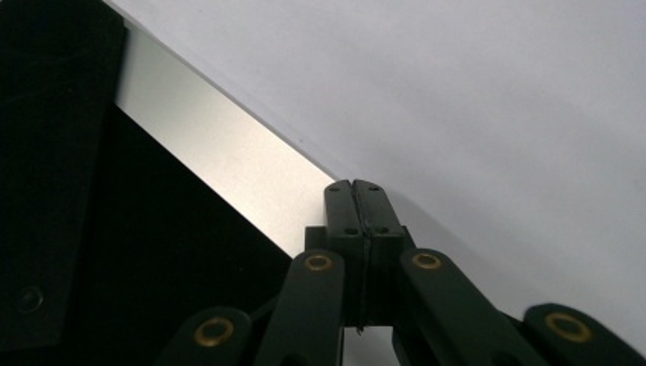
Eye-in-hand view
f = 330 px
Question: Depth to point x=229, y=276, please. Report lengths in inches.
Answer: 4.4 in.

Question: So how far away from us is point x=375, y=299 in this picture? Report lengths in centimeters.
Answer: 7.6 cm.

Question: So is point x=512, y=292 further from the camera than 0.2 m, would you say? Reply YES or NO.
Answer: NO.

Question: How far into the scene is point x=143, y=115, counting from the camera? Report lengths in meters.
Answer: 0.129 m.

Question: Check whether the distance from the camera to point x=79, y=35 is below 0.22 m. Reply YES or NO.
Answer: YES.

